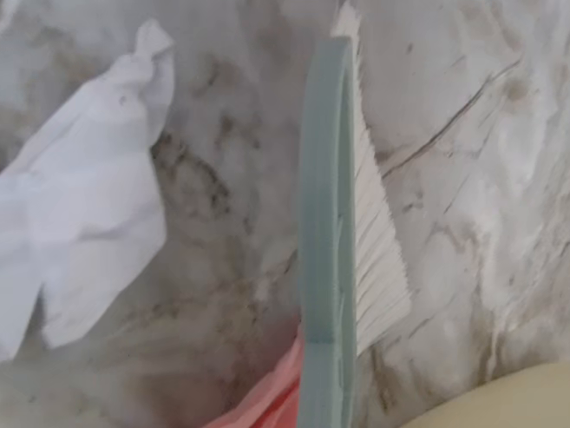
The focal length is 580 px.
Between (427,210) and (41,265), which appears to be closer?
(41,265)

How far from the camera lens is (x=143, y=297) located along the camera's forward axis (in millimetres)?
155

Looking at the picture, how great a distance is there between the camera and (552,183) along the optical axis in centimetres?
26.5

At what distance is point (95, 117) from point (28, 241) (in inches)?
1.23

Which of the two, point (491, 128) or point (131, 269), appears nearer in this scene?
point (131, 269)

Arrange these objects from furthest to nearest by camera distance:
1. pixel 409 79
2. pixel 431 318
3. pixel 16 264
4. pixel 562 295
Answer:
1. pixel 562 295
2. pixel 431 318
3. pixel 409 79
4. pixel 16 264

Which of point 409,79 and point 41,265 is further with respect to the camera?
point 409,79

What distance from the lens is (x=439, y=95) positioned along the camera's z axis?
8.40 inches

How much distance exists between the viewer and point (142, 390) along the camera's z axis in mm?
157

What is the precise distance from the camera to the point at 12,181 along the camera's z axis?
133 millimetres

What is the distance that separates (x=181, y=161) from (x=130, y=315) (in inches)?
1.57

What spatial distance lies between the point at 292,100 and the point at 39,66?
0.227 feet

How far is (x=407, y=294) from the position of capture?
0.214 metres

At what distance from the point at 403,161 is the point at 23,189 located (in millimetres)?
123

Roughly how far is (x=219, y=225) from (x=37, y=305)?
5.1 cm

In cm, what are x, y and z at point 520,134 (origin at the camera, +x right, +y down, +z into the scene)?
(9.8, -2.9, 24.5)

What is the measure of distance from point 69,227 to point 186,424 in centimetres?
6.4

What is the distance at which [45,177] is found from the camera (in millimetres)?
138

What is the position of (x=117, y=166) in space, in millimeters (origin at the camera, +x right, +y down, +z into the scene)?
(-41, -10, 147)

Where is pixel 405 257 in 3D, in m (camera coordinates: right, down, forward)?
(0.044, 0.016, 0.213)

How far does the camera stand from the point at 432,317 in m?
0.227

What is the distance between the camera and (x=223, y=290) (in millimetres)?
169

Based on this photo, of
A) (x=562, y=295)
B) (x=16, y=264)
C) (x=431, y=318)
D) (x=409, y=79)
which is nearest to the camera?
(x=16, y=264)
